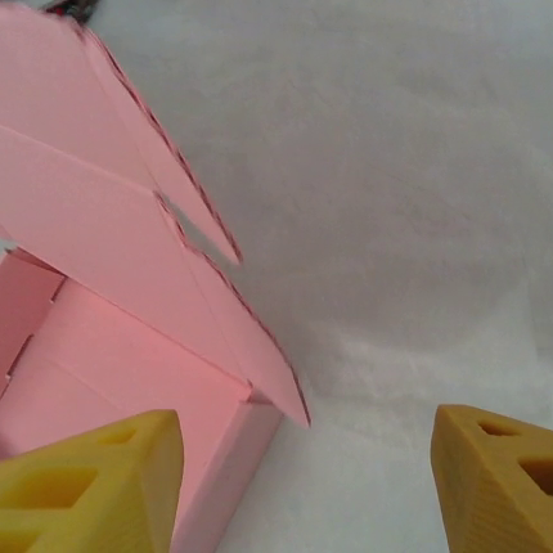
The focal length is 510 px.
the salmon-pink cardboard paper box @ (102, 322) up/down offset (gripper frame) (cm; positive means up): -8
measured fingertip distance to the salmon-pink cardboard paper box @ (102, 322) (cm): 20
